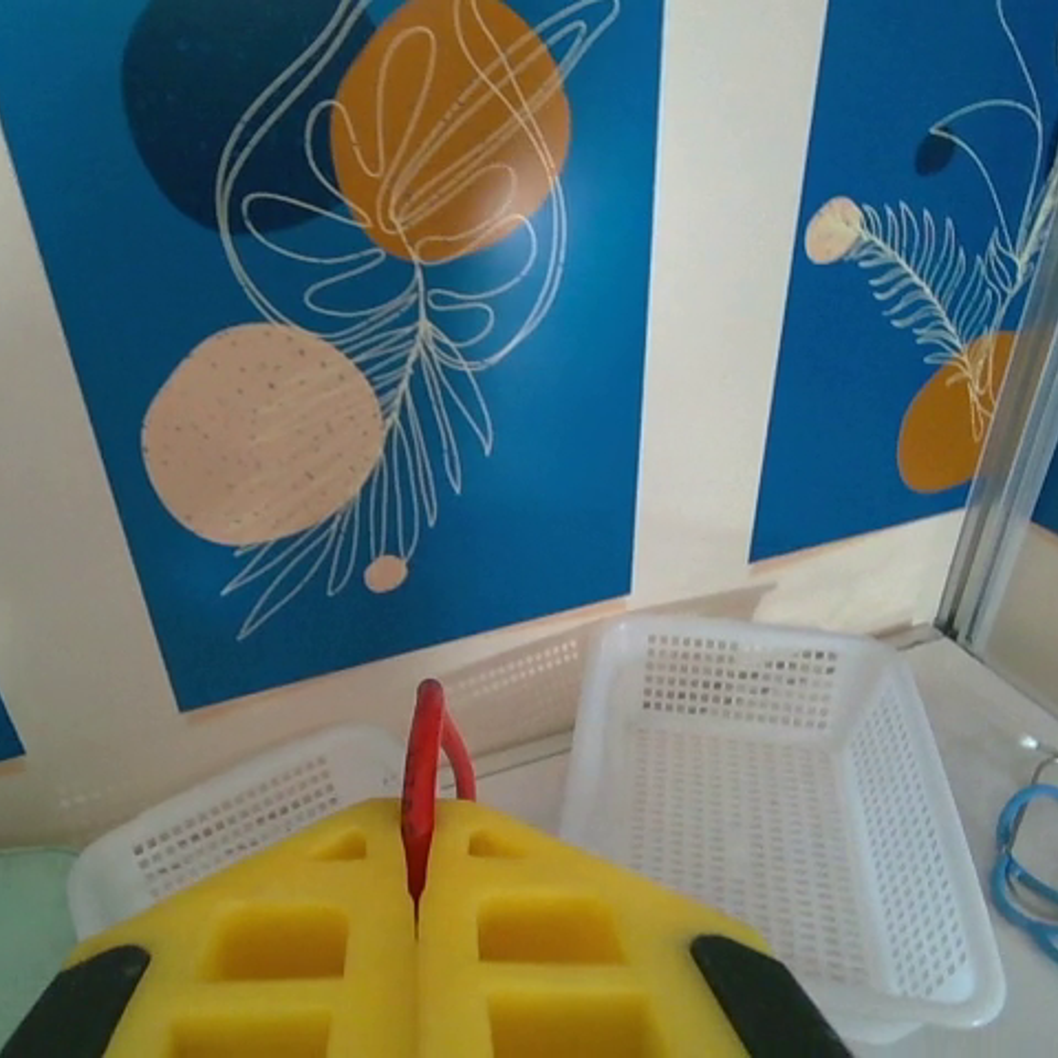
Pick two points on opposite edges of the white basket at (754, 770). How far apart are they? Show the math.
Actual span ~ 26.7 cm
Edges: (564, 800), (968, 853)
Span in pixels = sqrt((968 - 564)**2 + (853 - 800)**2) = 407 px
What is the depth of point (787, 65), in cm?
59.6
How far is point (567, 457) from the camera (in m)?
0.71
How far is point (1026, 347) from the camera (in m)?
0.78
